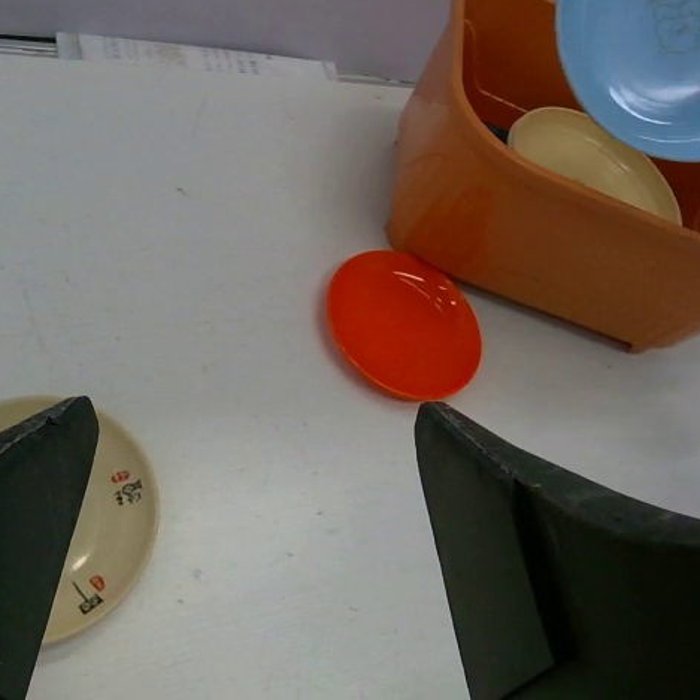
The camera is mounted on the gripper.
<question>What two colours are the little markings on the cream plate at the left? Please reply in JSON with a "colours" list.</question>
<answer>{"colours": ["black", "red"]}</answer>
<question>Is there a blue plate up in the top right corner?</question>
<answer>Yes, there is.</answer>
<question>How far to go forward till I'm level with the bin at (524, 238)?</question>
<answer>29.8 centimetres from the fingertips.</answer>
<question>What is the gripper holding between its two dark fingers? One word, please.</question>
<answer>Nothing</answer>
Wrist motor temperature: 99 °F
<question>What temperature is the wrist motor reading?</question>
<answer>99 °F</answer>
